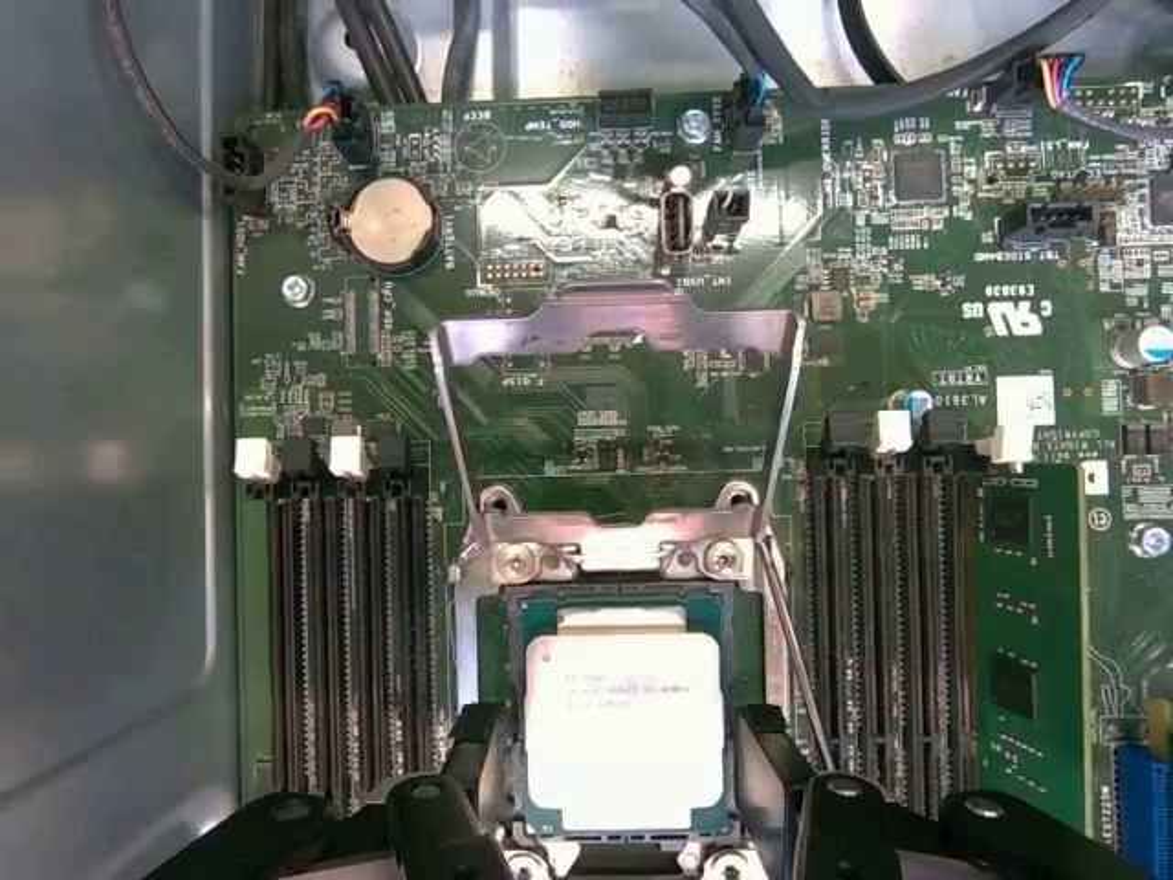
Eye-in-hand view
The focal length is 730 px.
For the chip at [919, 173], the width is 1.2 cm.
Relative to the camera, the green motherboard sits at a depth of 16.7 cm.
